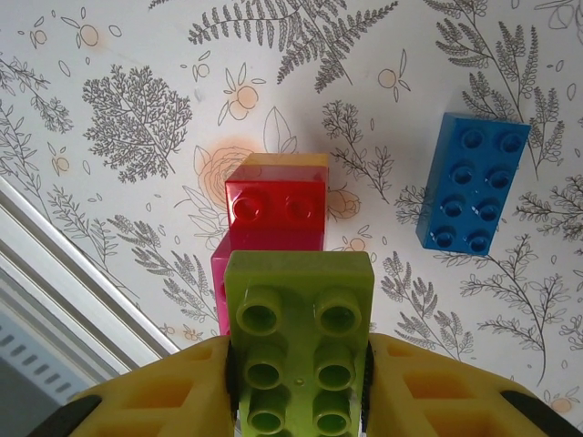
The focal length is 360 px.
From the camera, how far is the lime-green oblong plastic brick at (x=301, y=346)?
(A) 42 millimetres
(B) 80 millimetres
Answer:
B
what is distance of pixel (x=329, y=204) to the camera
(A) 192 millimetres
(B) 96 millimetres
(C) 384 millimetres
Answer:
A
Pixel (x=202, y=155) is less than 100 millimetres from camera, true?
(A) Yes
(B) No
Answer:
B
